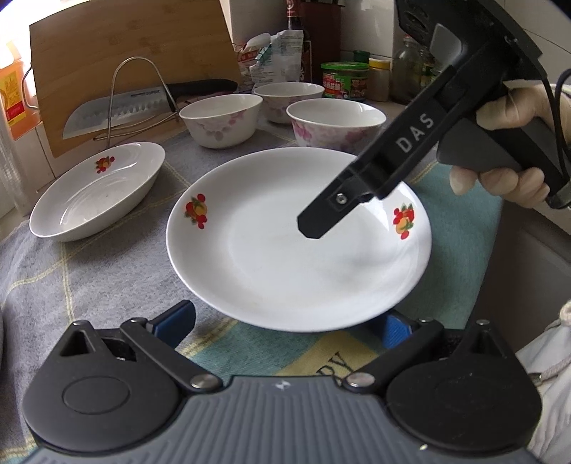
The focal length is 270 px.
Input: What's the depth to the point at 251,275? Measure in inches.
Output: 6.9 in
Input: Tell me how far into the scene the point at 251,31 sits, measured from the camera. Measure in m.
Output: 0.465 m
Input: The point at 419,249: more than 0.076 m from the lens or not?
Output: Yes
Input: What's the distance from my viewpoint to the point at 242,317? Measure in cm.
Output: 11.6 cm
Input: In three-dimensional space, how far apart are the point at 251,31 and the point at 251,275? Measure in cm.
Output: 57.8 cm
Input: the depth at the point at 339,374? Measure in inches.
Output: 5.0 in
